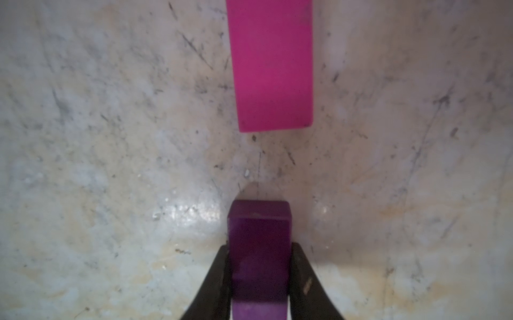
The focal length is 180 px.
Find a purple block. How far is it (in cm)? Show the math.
Location: (259, 220)
Edge pixels: (230, 260), (289, 260)
Apparent size = 289 - 230 = 59 px
Real size ≈ 2.8 cm
Depth = focal length × real size / apparent size = 180 × 2.8 / 59 = 8.5 cm
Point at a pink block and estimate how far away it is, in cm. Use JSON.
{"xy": [269, 26], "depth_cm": 6.3}
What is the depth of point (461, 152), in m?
0.085
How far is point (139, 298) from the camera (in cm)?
11.1
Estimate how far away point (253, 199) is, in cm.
9.4
